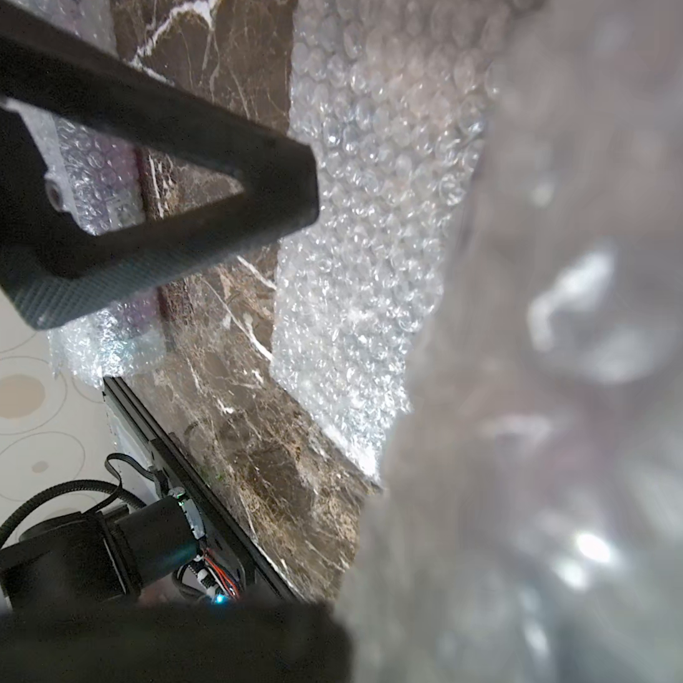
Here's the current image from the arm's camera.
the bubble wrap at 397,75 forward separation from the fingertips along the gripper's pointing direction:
102 mm.
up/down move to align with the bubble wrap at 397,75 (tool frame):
Up 105 mm.
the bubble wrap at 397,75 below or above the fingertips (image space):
Above.
